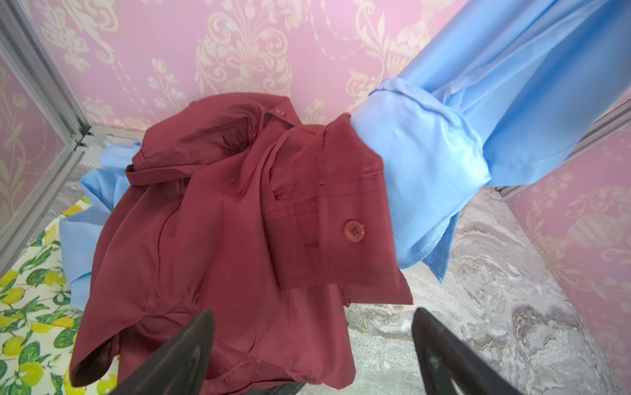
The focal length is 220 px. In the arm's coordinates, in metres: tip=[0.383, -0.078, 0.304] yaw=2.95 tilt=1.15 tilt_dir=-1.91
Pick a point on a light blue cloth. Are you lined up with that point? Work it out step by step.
Light blue cloth: pixel (104, 183)
Spot straight below the gripper: (249, 362)
Offset right in the picture ≈ -0.262 m
Offset up in the picture ≈ 0.213 m
Picture right, in the arm's axes = (cos(yaw), sin(yaw)) = (cos(2.95), sin(2.95)) = (-0.982, 0.190)
Picture up, in the arm's axes = (-sin(yaw), cos(yaw)) = (-0.190, -0.982)
Move = offset right × picture right + offset up × picture up = -0.262 × (-0.982, 0.190) + 0.213 × (-0.190, -0.982) = (0.217, -0.259) m
Target = tip + move = (0.383, -0.078) + (0.217, -0.259) = (0.600, -0.337) m
Length of the move = √(0.217² + (-0.259)²) = 0.338 m
Lined up (within 0.02 m)? 0.338 ≥ 0.02, so no
